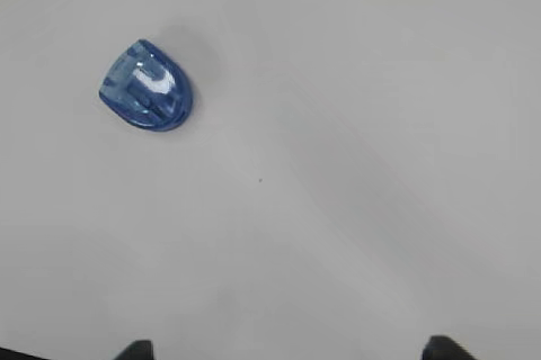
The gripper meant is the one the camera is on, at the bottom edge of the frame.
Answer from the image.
To aim the arm at the blue sharpener at (148, 84), jog it 6 cm left and 3 cm up.
The remaining forward travel before the fingers are even with the blue sharpener at (148, 84) is 17 cm.
